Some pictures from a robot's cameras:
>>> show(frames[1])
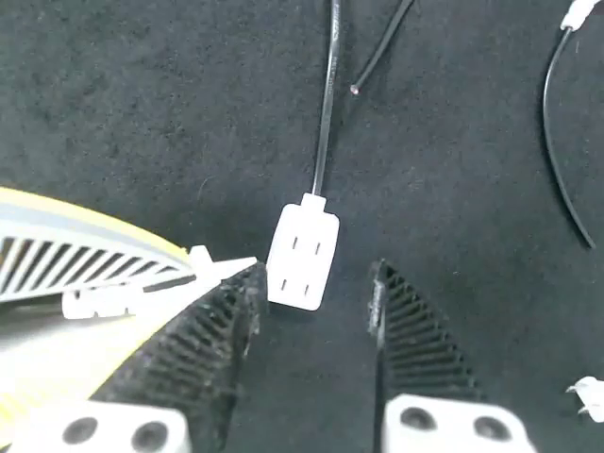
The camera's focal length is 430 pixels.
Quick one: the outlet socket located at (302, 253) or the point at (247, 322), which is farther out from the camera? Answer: outlet socket located at (302, 253)
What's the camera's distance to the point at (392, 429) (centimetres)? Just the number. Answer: 7.3
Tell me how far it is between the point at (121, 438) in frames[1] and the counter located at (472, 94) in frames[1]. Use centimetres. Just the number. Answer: 22.6
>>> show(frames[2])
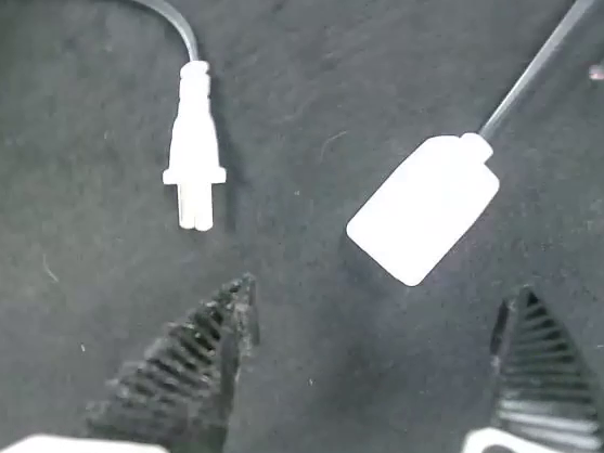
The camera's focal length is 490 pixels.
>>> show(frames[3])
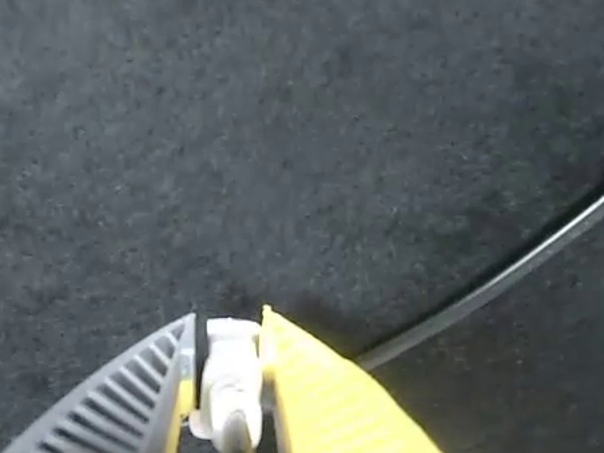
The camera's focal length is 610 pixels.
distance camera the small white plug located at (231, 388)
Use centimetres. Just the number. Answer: 11.2
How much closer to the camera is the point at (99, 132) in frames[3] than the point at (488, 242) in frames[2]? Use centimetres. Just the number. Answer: 8.0
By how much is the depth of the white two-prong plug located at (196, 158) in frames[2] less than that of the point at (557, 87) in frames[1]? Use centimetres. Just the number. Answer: 6.2
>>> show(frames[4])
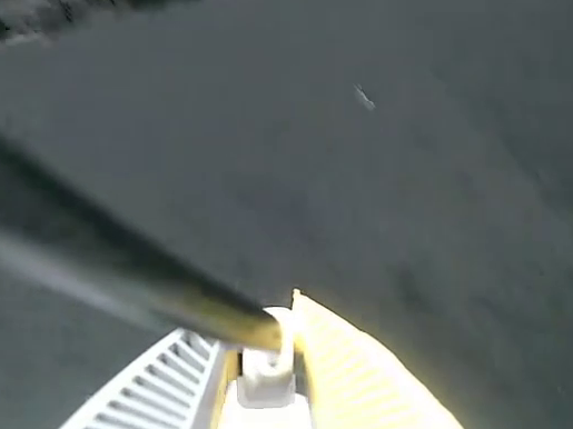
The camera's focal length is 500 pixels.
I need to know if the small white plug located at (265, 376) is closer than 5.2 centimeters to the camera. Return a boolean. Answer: false
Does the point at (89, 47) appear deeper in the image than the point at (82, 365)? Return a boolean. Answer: true
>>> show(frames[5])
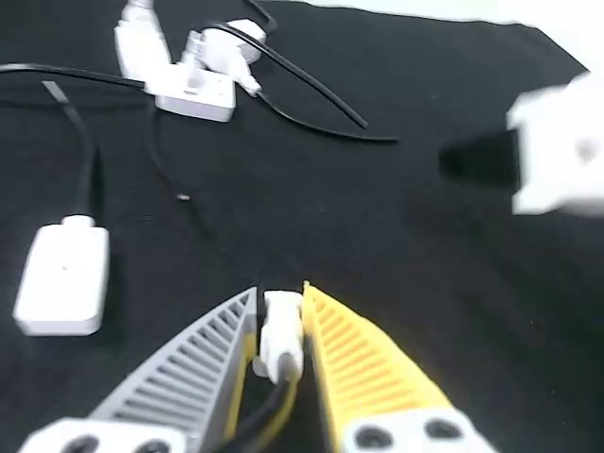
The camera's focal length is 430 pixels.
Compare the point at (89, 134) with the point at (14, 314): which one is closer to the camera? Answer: point at (14, 314)
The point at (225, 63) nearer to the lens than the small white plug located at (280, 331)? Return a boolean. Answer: false
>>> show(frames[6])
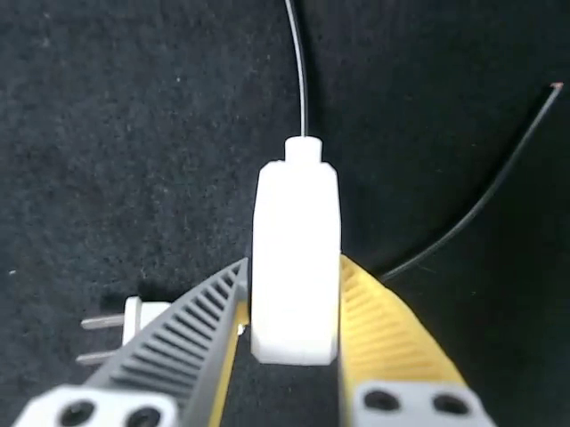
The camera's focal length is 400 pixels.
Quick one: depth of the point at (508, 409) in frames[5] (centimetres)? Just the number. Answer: 24.0
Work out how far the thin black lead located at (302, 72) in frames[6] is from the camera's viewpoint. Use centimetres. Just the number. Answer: 11.9
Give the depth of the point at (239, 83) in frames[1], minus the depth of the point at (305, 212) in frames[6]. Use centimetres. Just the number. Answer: 11.3
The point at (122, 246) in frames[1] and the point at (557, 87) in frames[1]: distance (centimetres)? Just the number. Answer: 23.6
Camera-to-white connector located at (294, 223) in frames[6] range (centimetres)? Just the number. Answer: 10.4
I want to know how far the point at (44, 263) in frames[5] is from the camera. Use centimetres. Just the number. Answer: 20.0
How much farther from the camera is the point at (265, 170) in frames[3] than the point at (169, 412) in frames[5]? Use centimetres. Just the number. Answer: 4.5
